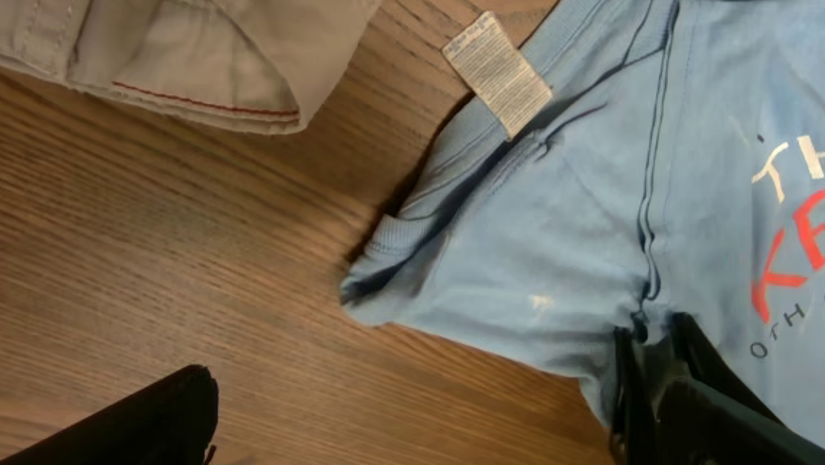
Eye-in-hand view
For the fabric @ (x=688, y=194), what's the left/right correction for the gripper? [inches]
Roughly 5.1 inches right for the fabric @ (x=688, y=194).

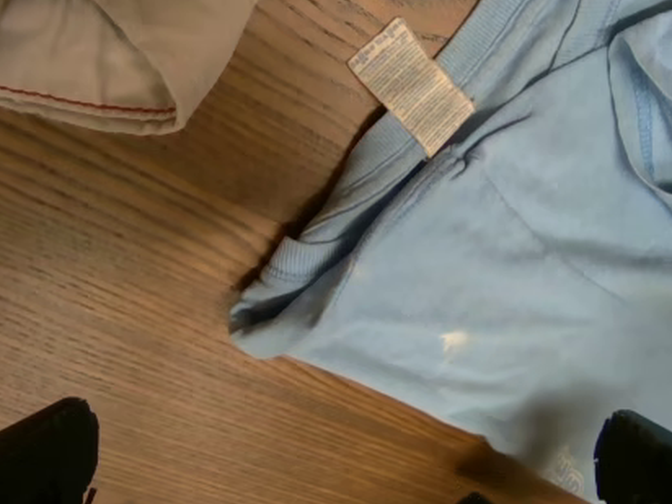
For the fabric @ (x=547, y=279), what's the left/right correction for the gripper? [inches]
Roughly 3.7 inches right for the fabric @ (x=547, y=279).

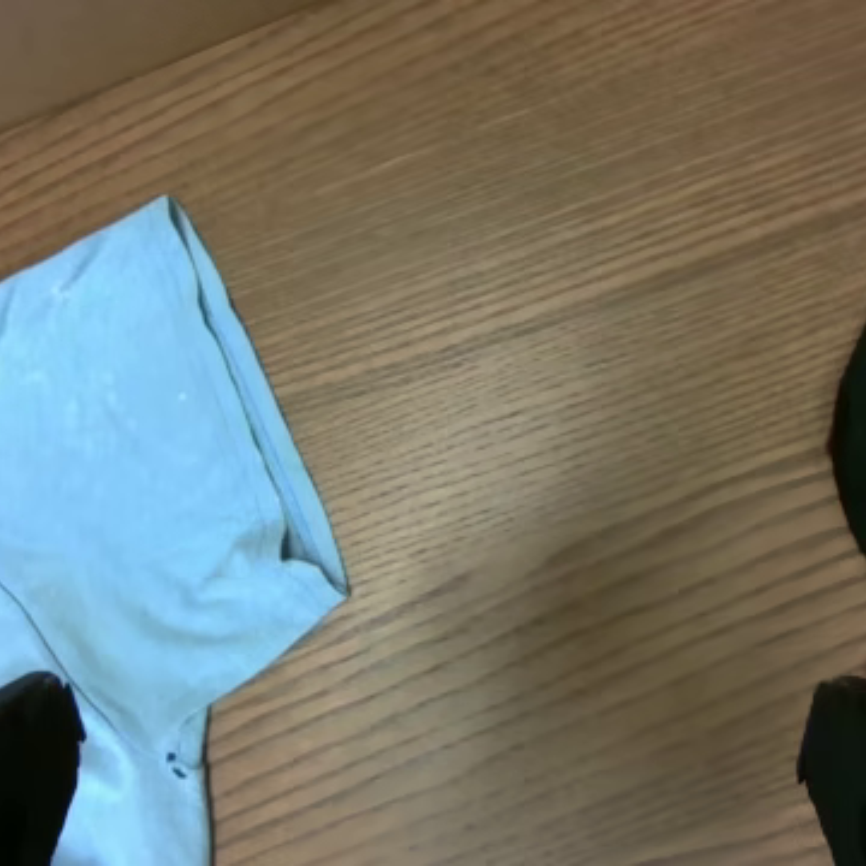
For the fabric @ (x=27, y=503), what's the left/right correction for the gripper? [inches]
Roughly 6.9 inches left for the fabric @ (x=27, y=503).

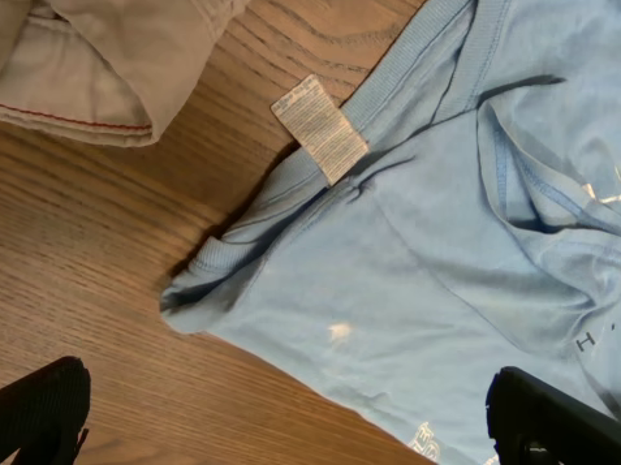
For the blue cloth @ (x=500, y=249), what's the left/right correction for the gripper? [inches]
Roughly 5.0 inches right for the blue cloth @ (x=500, y=249).

